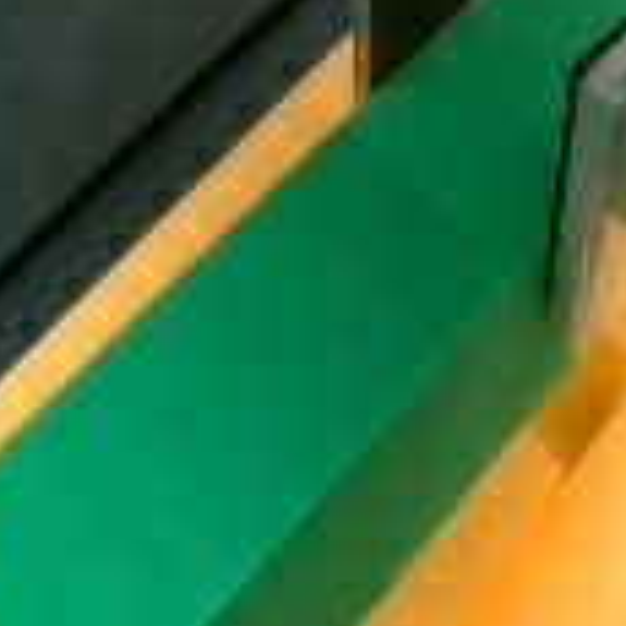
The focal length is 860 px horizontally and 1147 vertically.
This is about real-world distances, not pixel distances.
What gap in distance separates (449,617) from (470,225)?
0.103m

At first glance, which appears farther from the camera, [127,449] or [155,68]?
[155,68]

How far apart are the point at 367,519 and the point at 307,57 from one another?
0.273 metres

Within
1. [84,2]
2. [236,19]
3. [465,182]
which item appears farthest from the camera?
[236,19]

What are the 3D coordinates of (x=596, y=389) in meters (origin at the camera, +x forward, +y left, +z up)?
(0.245, -0.084, -0.017)

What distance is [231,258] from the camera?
0.414 feet

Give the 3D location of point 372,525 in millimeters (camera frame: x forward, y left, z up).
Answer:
(121, -9, -23)

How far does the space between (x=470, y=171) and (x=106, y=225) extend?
9.53 inches

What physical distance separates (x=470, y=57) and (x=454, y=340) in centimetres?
4.5

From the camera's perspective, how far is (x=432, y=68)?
14.1 cm

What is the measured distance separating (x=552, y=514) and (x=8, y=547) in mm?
150

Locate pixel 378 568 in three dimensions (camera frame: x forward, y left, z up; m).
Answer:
(0.129, -0.010, -0.029)

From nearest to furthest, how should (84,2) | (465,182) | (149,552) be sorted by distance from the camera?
(149,552), (465,182), (84,2)

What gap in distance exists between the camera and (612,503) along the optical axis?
0.718ft

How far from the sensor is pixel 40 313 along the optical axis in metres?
0.336

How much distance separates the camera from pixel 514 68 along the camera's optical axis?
0.140 m

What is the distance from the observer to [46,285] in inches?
13.43

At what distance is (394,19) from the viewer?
0.455 feet

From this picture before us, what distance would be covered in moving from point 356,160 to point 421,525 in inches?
1.73

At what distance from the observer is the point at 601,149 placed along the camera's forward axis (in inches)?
4.07

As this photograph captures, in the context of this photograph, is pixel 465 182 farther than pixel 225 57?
No

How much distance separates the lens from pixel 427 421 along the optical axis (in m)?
0.118

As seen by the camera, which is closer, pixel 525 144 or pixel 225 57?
pixel 525 144
